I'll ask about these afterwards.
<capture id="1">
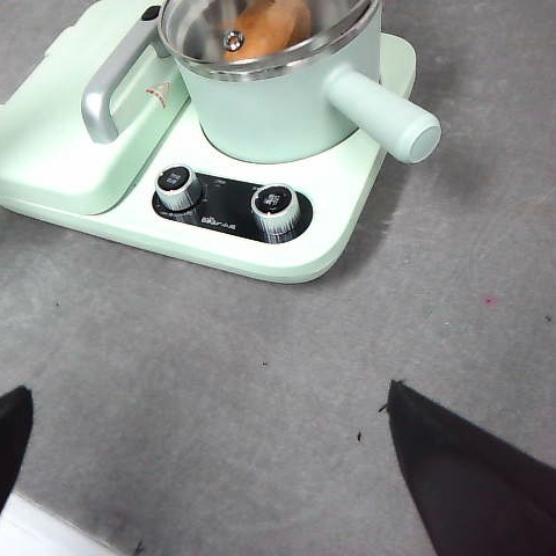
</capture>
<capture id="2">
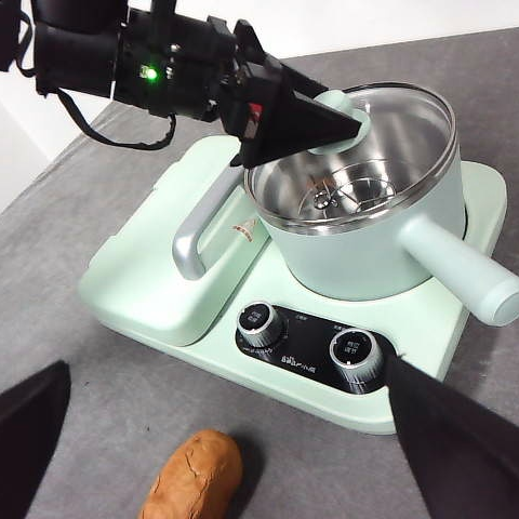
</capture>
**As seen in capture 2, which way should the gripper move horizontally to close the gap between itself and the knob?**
Right.

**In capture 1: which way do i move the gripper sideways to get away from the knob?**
Right.

